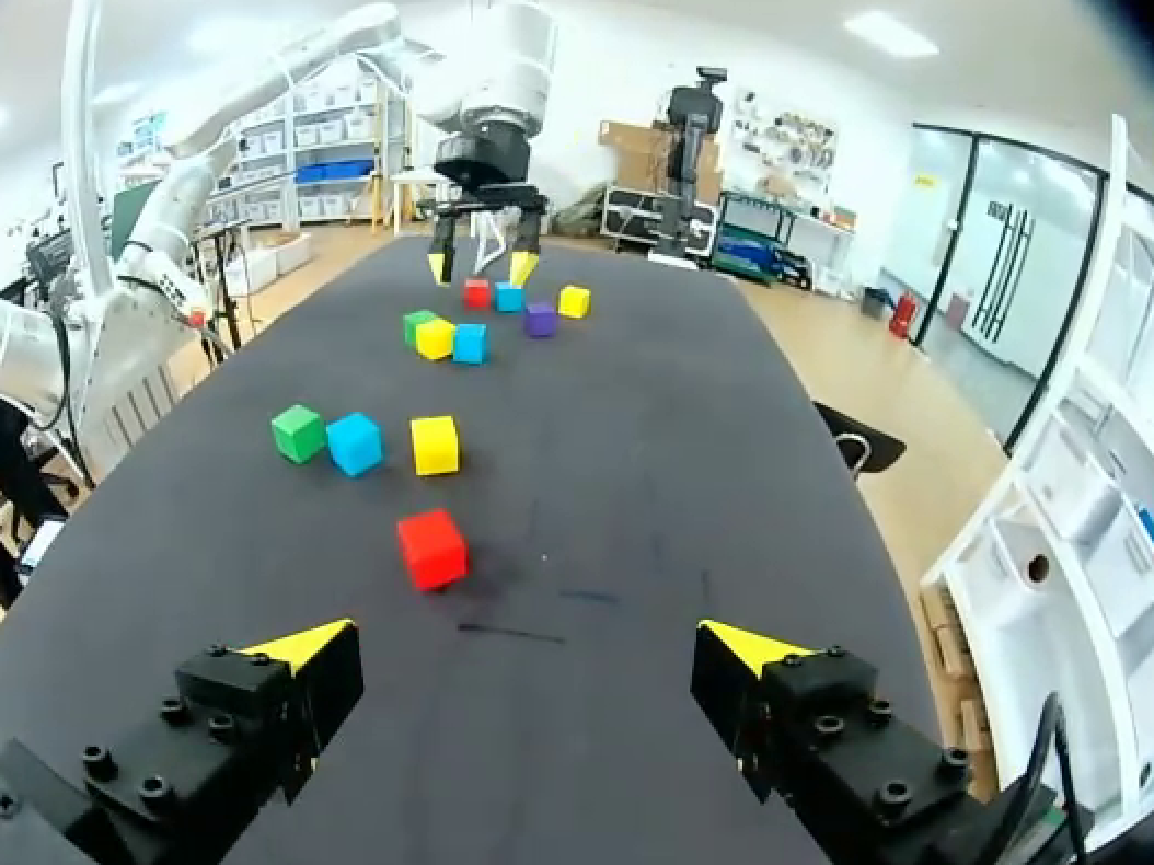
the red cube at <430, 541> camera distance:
24.7 cm.
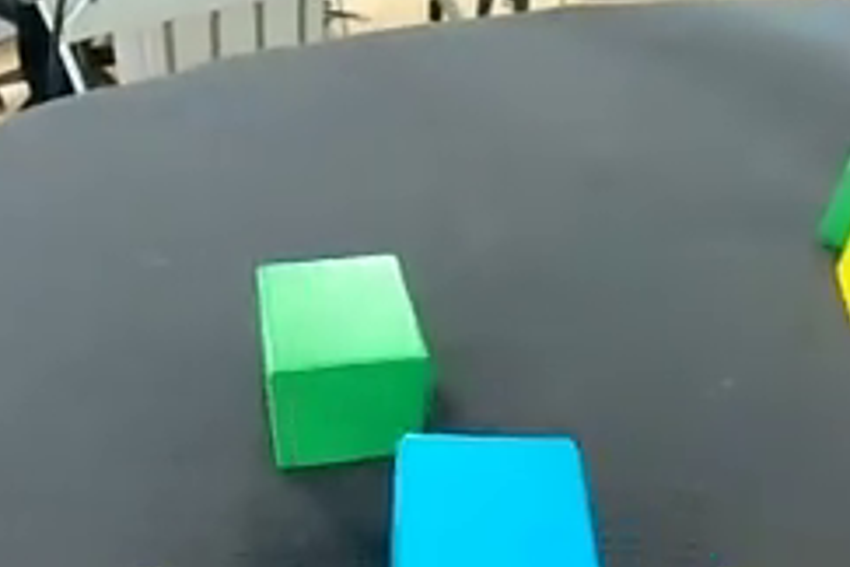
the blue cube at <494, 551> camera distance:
10.5 cm.
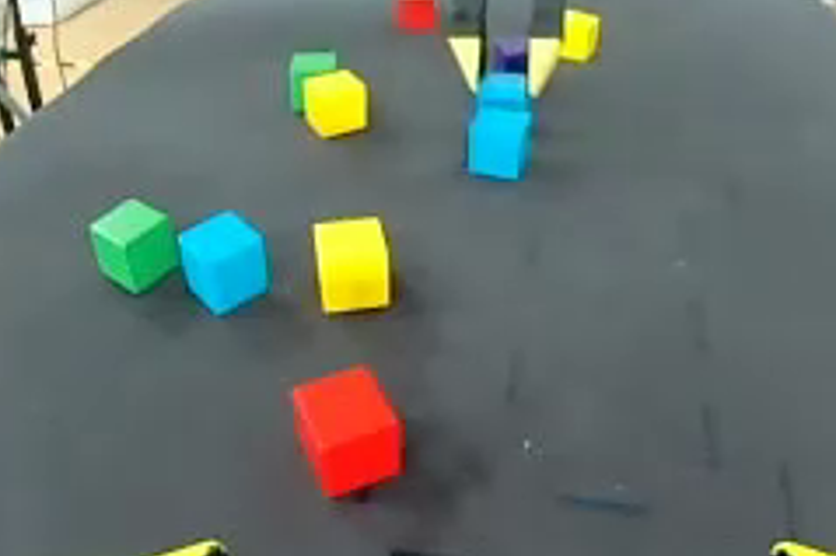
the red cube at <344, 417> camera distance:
24.7 cm.
